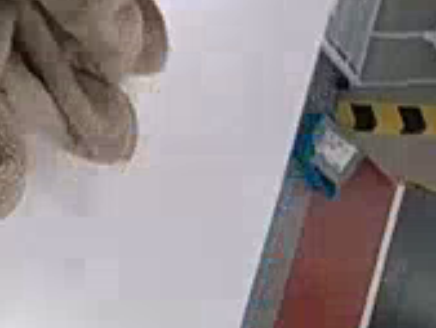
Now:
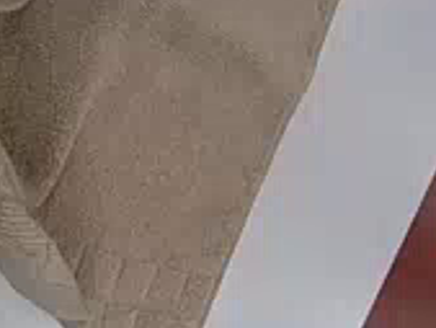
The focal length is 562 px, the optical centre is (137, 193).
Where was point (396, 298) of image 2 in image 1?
out of view
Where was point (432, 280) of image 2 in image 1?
out of view
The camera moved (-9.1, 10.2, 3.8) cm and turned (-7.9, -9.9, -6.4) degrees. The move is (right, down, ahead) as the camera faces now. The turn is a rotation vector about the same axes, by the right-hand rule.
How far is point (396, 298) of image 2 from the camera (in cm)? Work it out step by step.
Same point in image 1: out of view, so can't triangulate
Estimated depth ≈ 226.4 cm
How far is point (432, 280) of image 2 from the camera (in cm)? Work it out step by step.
Same point in image 1: out of view, so can't triangulate
Estimated depth ≈ 239.4 cm
